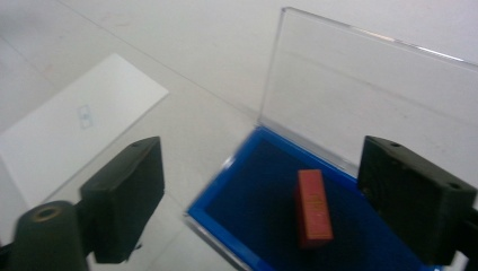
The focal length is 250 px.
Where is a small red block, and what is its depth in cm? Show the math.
Location: (312, 208)
Edge pixels: (309, 170), (316, 246)
Size in pixels = √((316 − 309)² + (246 − 170)²) = 76 px
Physical size ≈ 3.9 cm
Distance = focal length × physical size / size in pixels = 250 × 3.9 / 76 = 12.8 cm
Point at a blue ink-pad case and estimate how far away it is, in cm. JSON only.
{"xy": [254, 225], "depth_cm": 15.1}
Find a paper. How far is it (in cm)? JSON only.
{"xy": [72, 130], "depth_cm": 23.3}
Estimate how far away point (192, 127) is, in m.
0.21
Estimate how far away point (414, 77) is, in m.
0.21
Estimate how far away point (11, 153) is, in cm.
23.0
